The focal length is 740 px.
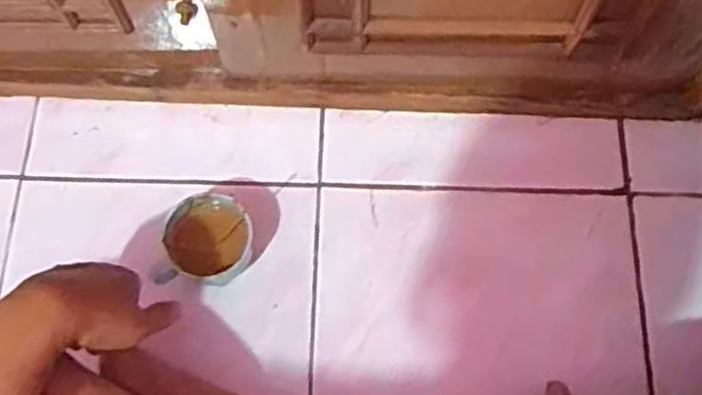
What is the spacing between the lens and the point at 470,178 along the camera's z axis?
746 millimetres

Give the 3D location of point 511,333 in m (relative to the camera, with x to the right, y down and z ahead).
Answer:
(0.149, 0.127, 0.696)

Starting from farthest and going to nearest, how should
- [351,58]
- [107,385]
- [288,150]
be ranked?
1. [288,150]
2. [351,58]
3. [107,385]

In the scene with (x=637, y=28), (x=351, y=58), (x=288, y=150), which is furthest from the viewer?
(x=288, y=150)

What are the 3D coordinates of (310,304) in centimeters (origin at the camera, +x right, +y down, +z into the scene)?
(-3.9, 10.2, 70.8)

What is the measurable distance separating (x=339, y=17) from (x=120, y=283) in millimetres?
280

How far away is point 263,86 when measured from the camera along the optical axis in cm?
75.0

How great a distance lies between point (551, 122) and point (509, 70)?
0.097 meters

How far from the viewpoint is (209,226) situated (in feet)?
2.202

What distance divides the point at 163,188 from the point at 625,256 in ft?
1.502

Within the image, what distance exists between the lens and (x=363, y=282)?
0.713 m

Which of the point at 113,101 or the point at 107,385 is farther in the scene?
the point at 113,101

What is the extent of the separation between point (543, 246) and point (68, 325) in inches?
17.22

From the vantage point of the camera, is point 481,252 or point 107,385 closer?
point 107,385

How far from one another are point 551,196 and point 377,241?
175mm

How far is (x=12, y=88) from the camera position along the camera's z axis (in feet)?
2.590

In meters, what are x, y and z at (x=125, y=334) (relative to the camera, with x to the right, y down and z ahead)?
(-0.165, 0.100, 0.538)

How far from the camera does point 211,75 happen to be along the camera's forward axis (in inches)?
29.28

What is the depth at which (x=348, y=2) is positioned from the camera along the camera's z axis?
23.76 inches

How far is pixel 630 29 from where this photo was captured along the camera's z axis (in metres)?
0.628

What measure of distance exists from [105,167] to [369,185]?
0.909 feet

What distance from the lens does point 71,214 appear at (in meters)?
0.739

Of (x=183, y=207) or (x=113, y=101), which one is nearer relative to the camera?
(x=183, y=207)
